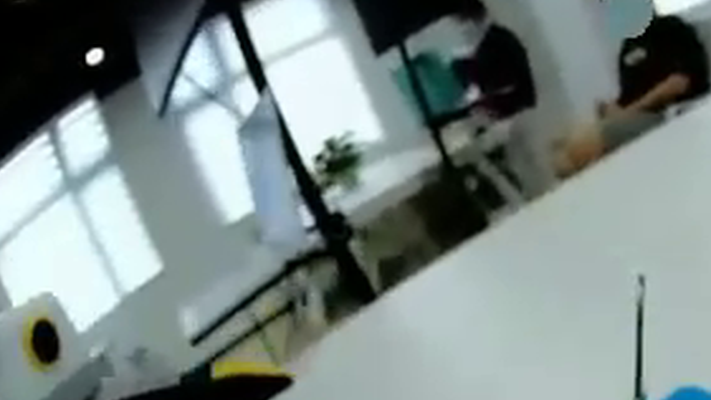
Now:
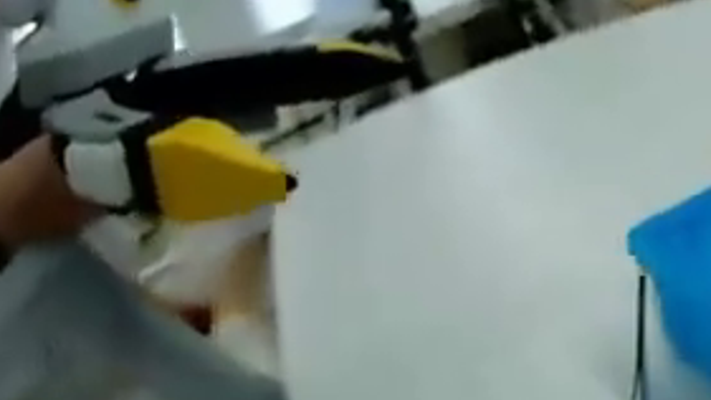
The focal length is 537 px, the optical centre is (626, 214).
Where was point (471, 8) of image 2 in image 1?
[413, 185]
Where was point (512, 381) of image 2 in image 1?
out of view
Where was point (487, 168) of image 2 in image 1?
out of view
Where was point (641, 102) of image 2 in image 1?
[550, 312]
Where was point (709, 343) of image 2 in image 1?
out of view
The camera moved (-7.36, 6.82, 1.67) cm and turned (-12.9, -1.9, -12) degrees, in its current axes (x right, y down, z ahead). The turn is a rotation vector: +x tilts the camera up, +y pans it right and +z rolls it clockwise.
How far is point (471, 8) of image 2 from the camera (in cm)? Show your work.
In image 1: (413, 185)
Lens distortion: too large to triangulate
Depth by eye ≈ 180.6 cm
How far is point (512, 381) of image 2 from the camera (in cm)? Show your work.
In image 1: out of view, so can't triangulate
Depth by eye ≈ 22.2 cm
